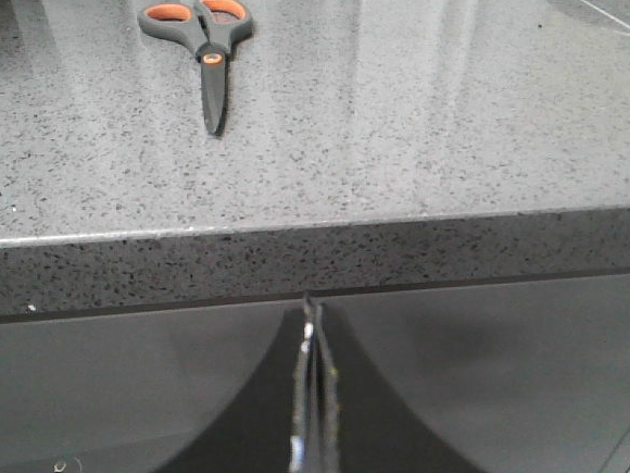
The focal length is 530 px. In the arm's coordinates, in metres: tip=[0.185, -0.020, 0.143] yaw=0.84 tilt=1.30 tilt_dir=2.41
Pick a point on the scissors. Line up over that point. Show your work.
Scissors: at (204, 42)
Where the gripper would land: (323, 449)
Error right in the image ≈ -0.067 m
Error up in the image ≈ 0.268 m
Image right, in the arm's axes = (cos(yaw), sin(yaw)) = (cos(0.84), sin(0.84)) = (0.667, 0.745)
Image up, in the arm's axes = (-sin(yaw), cos(yaw)) = (-0.745, 0.667)
Move = error right × image right + error up × image up = -0.067 × (0.667, 0.745) + 0.268 × (-0.745, 0.667) = (-0.244, 0.129) m
Target = tip + move = (0.185, -0.020) + (-0.244, 0.129) = (-0.059, 0.109) m
Distance to move = √((-0.244)² + 0.129²) = 0.276 m
Lined up before moving (within 0.02 m)? 0.276 ≥ 0.02, so no
